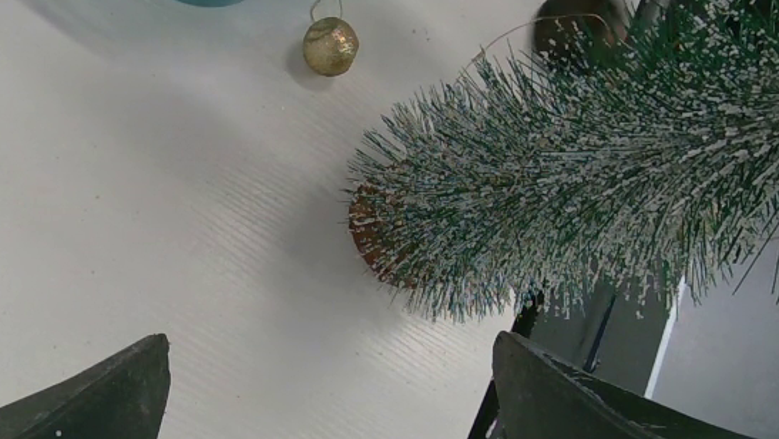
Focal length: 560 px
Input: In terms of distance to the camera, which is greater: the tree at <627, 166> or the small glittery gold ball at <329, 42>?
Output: The small glittery gold ball
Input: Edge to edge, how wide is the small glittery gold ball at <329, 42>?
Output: 3.6 cm
